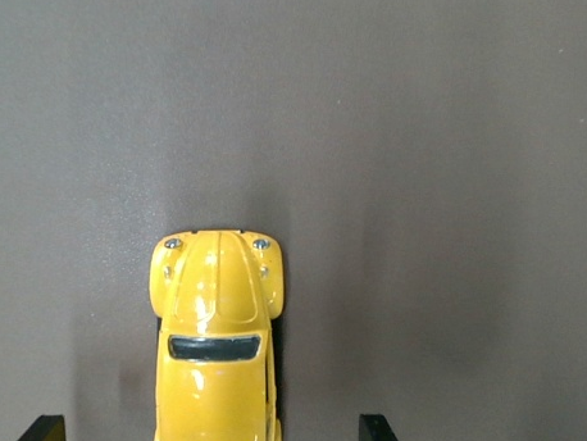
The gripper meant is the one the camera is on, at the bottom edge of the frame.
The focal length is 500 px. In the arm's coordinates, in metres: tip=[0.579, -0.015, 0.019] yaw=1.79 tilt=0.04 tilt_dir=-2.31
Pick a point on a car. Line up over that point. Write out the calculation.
Car: at (217, 281)
Going straight down, the gripper lands at: (213, 424)
Offset right in the image ≈ 0.001 m
Offset up in the image ≈ 0.048 m
Image right, in the arm's axes = (cos(yaw), sin(yaw)) = (cos(1.79), sin(1.79)) = (-0.217, 0.976)
Image up, in the arm's axes = (-sin(yaw), cos(yaw)) = (-0.976, -0.217)
Move = offset right * image right + offset up * image up = 0.001 * (-0.217, 0.976) + 0.048 * (-0.976, -0.217) = (-0.047, -0.009) m
Goal = tip + move = (0.579, -0.015) + (-0.047, -0.009) = (0.532, -0.024) m
Distance to move = sqrt((-0.047)^2 + (-0.009)^2) = 0.048 m
Lined up before the move (within 0.02 m)? 0.048 >= 0.02, so no
